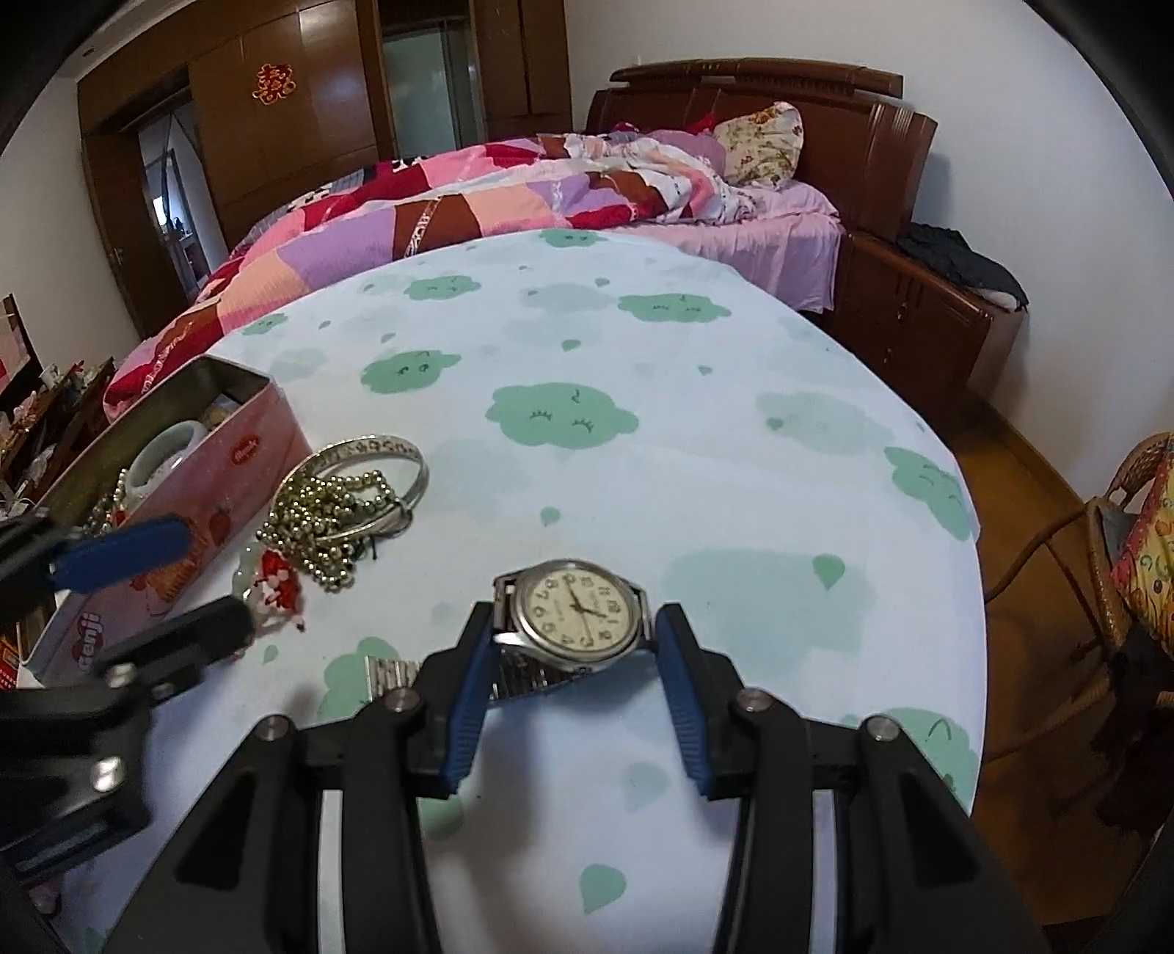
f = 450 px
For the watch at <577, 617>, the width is 4.1 cm.
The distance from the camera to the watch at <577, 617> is 11.3 cm.
